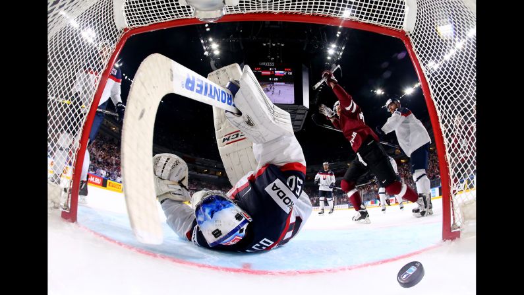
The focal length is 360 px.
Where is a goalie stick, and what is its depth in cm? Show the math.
Position in the image: (142, 134)
Endpoints: (136, 238), (174, 61)
Size in the image = √((174 − 136)² + (238 − 61)²) = 181 px
Physical size ≈ 43.4 cm
Depth = focal length × physical size / size in the image = 360 × 43.4 / 181 = 86.3 cm
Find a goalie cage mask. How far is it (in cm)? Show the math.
Position in the image: (221, 219)
Endpoints: (202, 197), (239, 241)
Size in the image = √((239 − 202)² + (241 − 197)²) = 57 px
Physical size ≈ 22.4 cm
Depth = focal length × physical size / size in the image = 360 × 22.4 / 57 = 141.5 cm
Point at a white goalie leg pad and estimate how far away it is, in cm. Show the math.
Position in the image: (230, 133)
Endpoints: (222, 67), (238, 179)
Size in the image = √((238 − 222)² + (179 − 67)²) = 113 px
Physical size ≈ 66.5 cm
Depth = focal length × physical size / size in the image = 360 × 66.5 / 113 = 211.9 cm
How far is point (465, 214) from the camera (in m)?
1.688
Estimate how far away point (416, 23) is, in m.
1.844
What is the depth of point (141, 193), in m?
0.837
